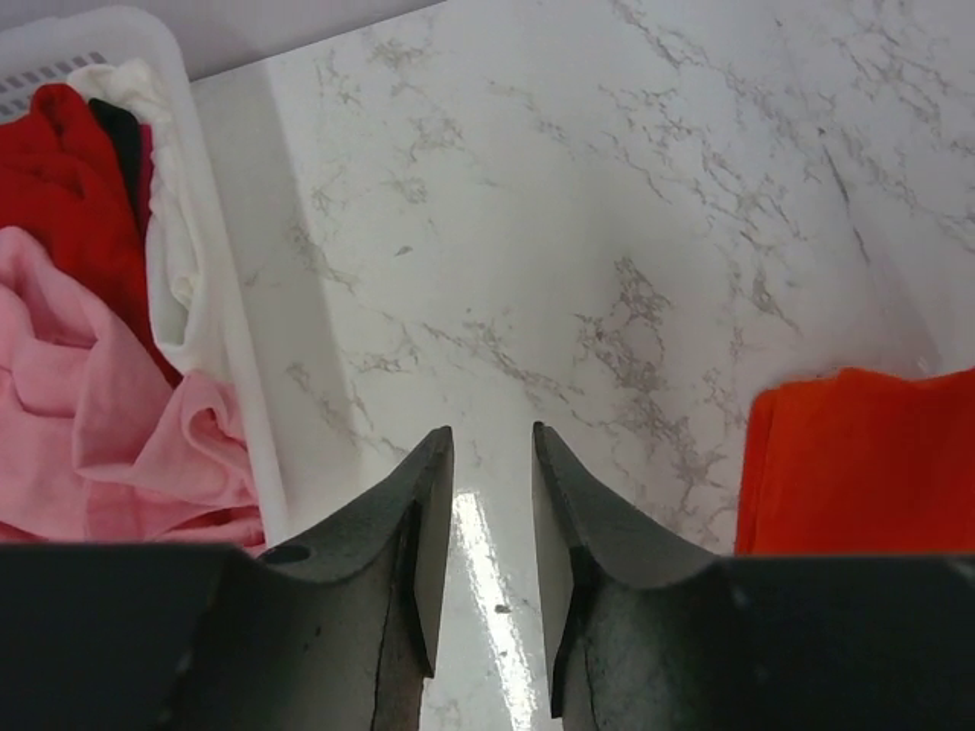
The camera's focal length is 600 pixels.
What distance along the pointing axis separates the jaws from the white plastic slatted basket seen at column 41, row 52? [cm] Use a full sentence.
The approach-axis offset between the TCP and the white plastic slatted basket seen at column 41, row 52 is 27.5 cm.

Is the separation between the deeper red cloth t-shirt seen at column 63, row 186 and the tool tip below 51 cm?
yes

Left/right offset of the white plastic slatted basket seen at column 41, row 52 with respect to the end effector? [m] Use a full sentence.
The side-to-side move that centers the gripper on the white plastic slatted basket seen at column 41, row 52 is 0.258 m to the left.

